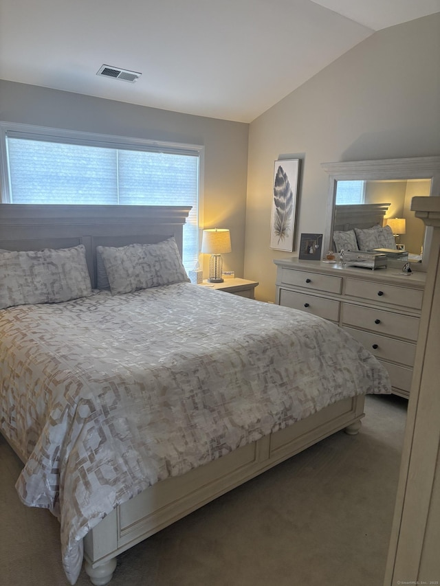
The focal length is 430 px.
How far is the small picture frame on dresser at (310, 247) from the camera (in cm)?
399.0
